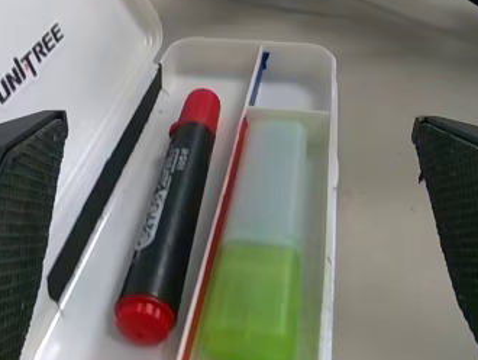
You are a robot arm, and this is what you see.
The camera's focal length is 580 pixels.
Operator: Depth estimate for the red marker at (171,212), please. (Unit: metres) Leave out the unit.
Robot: 0.206
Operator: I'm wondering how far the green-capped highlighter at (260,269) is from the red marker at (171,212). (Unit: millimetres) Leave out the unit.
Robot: 39
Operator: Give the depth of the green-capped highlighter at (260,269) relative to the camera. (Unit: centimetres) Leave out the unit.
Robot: 18.6
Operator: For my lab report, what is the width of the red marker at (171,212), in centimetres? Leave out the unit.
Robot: 1.8
